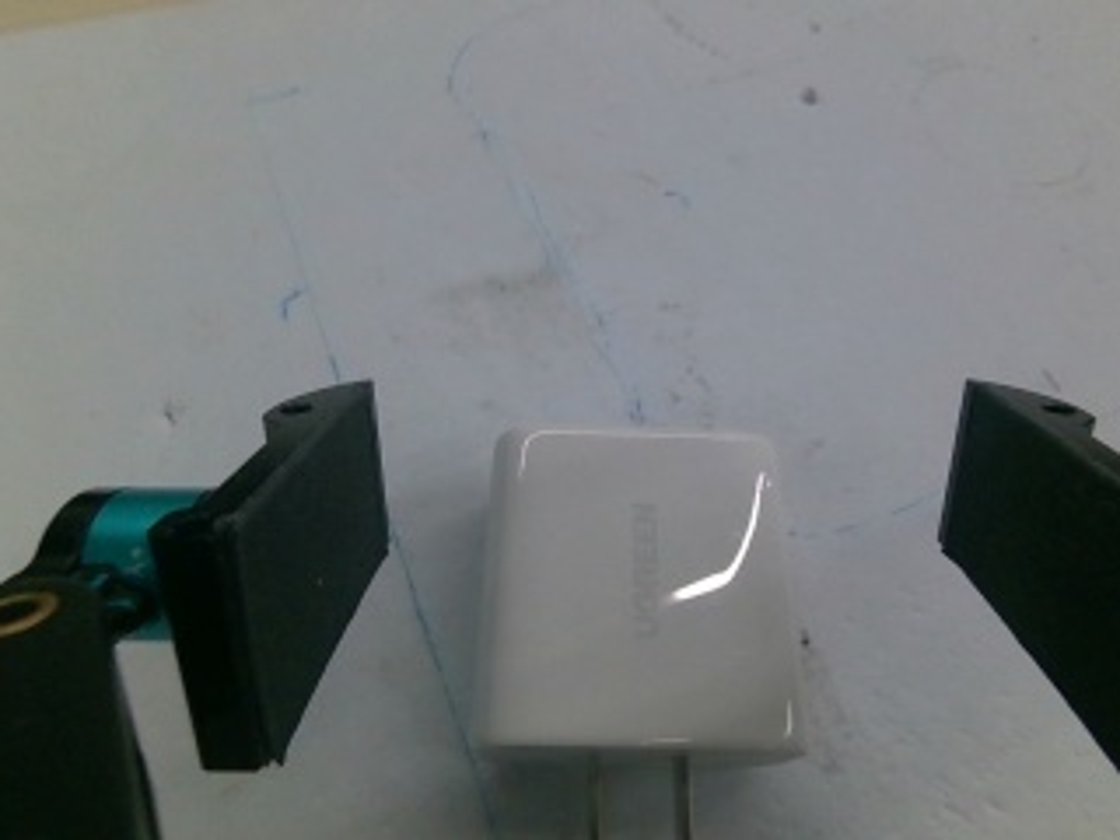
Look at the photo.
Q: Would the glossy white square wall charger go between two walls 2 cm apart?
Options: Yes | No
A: No
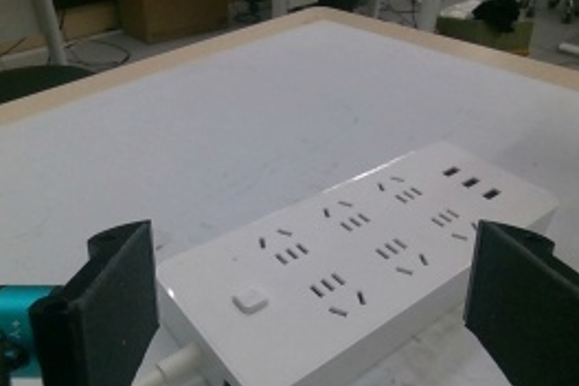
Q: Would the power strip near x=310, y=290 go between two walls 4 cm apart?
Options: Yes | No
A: No
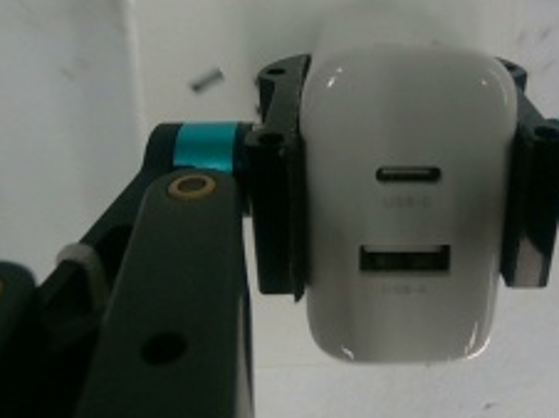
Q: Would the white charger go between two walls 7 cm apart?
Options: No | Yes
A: Yes
